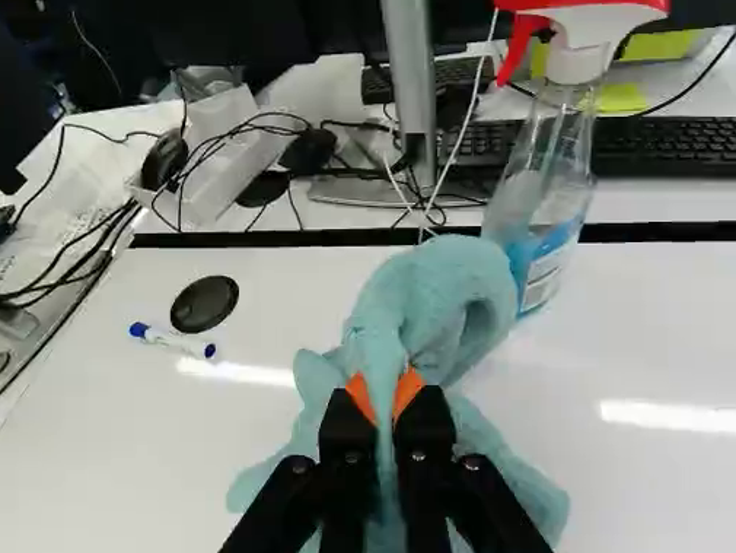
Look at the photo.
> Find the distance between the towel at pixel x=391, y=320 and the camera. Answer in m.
0.178 metres
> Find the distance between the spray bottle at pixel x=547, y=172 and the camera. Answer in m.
0.243 metres
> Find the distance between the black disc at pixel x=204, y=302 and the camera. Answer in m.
0.432 metres
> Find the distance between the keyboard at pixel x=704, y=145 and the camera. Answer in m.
0.429 metres
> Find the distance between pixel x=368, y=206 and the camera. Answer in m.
0.497 metres
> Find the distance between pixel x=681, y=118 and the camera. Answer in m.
0.474 metres
